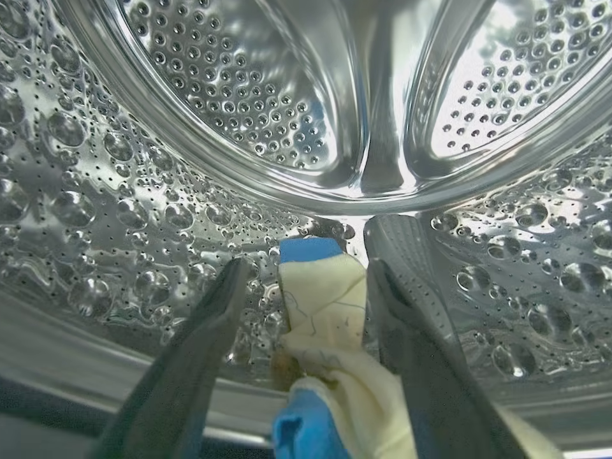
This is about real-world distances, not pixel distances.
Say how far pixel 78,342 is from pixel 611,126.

about 39.7 cm

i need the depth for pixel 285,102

about 30.0 cm

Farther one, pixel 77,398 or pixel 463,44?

pixel 463,44

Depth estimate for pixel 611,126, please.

about 25.6 cm

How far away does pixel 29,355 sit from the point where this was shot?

about 8.6 cm

